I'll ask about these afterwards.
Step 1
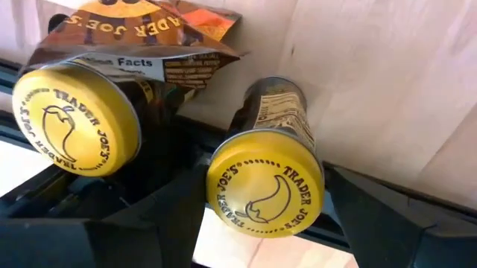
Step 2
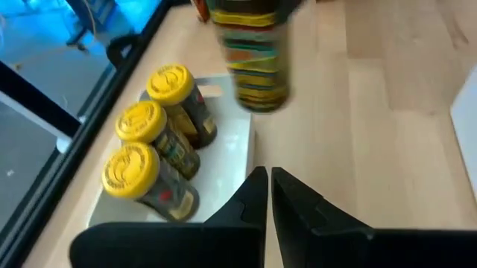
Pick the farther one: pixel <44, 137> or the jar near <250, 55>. pixel <44, 137>
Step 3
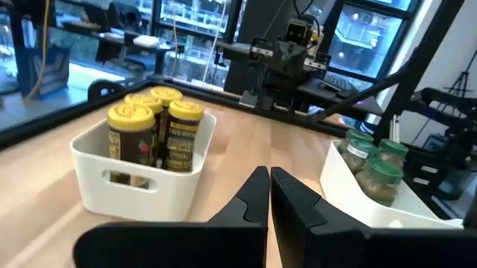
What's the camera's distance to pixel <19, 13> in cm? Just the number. 183.7
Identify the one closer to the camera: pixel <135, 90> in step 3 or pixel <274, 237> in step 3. pixel <274, 237> in step 3
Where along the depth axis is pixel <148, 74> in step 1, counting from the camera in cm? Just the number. 9.4
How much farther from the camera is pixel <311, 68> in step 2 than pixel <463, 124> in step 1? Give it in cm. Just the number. 19.6
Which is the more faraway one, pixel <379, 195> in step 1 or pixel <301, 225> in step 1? pixel <301, 225> in step 1
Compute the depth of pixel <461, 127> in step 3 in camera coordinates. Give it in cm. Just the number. 68.9
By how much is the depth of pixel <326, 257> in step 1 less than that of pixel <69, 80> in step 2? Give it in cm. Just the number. 184.1
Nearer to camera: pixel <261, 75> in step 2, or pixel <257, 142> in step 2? pixel <261, 75> in step 2
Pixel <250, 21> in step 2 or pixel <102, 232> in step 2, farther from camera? pixel <250, 21> in step 2
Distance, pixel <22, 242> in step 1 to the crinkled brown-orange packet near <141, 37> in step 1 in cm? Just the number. 7.6
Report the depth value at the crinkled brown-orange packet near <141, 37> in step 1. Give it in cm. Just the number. 9.0
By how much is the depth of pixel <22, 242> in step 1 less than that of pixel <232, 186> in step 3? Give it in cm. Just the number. 34.9
